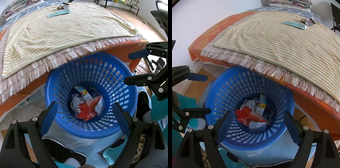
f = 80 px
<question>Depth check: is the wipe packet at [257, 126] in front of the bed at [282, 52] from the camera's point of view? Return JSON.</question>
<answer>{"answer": false}</answer>
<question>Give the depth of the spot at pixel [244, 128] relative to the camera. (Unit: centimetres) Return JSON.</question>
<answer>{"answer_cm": 33.1}</answer>
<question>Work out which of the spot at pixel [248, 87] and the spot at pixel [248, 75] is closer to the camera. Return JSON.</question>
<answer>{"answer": "spot at pixel [248, 75]"}</answer>
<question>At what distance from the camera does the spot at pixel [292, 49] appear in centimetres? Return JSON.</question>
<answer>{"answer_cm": 16.7}</answer>
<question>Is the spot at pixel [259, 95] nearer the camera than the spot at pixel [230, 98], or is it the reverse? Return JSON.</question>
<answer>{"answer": "spot at pixel [230, 98]"}</answer>
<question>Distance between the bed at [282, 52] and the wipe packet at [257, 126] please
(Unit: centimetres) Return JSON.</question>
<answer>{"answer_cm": 31.8}</answer>
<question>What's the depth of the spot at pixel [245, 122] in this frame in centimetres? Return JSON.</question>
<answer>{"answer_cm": 34.2}</answer>
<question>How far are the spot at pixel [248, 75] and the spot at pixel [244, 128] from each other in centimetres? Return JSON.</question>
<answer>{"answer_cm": 24.7}</answer>
